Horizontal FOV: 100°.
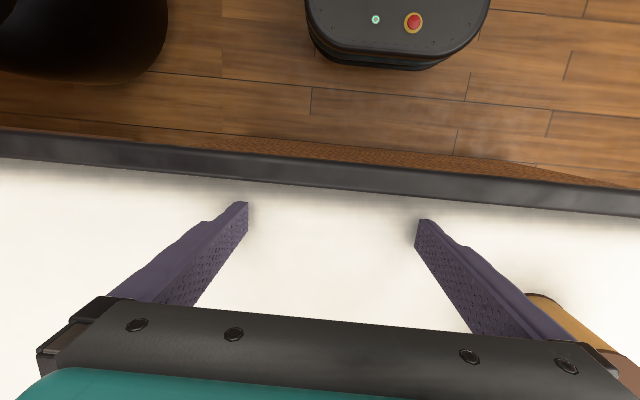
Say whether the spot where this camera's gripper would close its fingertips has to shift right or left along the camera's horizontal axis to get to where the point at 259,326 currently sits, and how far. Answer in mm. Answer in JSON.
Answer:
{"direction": "left", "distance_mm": 25}

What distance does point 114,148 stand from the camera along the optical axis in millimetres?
182

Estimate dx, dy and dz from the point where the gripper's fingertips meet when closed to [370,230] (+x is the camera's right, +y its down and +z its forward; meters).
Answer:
(0.030, 0.005, 0.002)

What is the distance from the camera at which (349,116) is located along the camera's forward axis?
3.367ft

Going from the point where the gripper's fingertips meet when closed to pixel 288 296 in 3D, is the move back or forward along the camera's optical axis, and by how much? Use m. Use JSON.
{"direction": "forward", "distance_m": 0.020}

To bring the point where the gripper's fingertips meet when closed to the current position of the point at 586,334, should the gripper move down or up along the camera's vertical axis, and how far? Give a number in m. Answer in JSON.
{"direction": "down", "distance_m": 0.070}

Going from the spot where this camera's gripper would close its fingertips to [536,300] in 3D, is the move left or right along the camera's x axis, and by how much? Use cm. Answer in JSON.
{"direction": "right", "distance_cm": 16.1}

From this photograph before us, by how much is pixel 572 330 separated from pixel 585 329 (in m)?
0.013

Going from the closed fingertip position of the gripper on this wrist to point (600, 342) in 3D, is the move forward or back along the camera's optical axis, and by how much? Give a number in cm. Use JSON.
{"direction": "back", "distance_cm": 3.3}

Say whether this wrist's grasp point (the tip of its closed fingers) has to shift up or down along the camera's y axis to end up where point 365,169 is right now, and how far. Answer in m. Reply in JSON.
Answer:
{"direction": "up", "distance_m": 0.040}

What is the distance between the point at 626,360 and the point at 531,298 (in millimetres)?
58

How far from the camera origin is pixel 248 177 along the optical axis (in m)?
0.186

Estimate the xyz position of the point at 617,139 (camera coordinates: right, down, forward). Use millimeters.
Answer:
(1129, -230, 1025)

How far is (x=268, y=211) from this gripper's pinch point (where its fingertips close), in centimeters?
5.0

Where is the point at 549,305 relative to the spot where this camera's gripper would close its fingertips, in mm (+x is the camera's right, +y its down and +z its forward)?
(167, 62, 1)

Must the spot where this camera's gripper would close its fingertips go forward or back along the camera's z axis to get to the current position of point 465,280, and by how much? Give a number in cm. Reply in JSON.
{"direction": "back", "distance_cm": 7.4}

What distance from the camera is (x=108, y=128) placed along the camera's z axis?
106.1cm

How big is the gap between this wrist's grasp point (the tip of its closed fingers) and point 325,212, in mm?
11

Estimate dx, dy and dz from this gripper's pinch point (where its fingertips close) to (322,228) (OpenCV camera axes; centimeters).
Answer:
(-0.8, 0.3, 0.3)

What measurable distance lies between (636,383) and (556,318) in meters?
0.048
